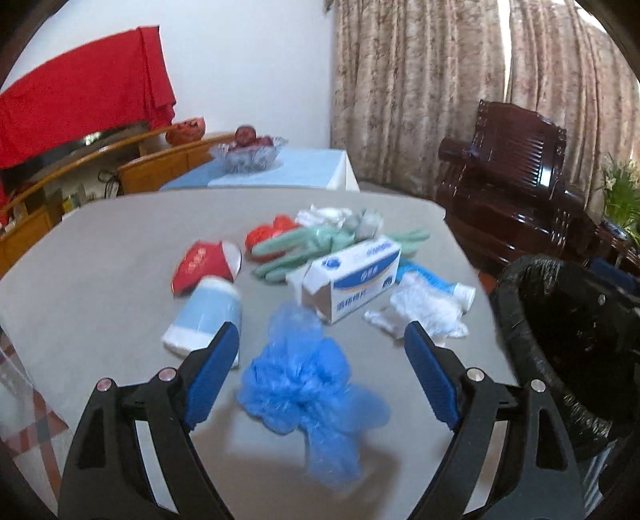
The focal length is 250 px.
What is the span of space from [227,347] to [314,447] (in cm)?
9.9

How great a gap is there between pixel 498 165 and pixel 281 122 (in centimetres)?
184.5

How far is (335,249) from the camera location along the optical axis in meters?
0.264

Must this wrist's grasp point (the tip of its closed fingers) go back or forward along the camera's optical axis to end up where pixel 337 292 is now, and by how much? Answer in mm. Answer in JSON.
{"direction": "forward", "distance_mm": 96}

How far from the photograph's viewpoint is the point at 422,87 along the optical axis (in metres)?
1.533

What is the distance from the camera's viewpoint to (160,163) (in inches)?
40.35

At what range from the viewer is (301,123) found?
2.149 metres

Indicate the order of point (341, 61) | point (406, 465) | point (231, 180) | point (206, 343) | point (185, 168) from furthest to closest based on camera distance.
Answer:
point (341, 61) > point (185, 168) > point (231, 180) > point (206, 343) > point (406, 465)

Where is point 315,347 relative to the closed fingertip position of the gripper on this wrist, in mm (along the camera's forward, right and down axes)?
(41, -5, 26)

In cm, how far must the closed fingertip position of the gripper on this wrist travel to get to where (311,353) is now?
4.8

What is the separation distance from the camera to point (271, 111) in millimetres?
1840

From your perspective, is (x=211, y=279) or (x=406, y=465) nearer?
(x=406, y=465)

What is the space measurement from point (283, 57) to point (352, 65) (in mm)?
708

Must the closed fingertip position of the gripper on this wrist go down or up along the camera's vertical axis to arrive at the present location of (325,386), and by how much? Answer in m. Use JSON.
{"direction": "down", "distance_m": 0.047}

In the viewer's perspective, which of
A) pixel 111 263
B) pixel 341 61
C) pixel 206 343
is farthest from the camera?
pixel 341 61

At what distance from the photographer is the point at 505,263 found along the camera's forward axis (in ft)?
3.247

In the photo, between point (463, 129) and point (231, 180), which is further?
point (463, 129)

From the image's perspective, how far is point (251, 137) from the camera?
2.234ft

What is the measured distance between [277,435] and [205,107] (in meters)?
1.975

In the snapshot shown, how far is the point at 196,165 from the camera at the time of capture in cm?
120.2

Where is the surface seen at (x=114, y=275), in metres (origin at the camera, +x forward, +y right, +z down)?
(0.298, -0.344, 0.020)

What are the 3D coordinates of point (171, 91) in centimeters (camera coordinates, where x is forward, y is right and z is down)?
(91.9, -83.5, -94.8)

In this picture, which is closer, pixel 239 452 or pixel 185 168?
pixel 239 452

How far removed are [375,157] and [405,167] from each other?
0.318 m

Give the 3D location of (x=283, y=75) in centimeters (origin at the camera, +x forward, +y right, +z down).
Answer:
(172.0, -35.6, -168.6)

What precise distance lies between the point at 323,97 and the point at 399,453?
277.7cm

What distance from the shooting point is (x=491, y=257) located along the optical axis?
3.424 feet
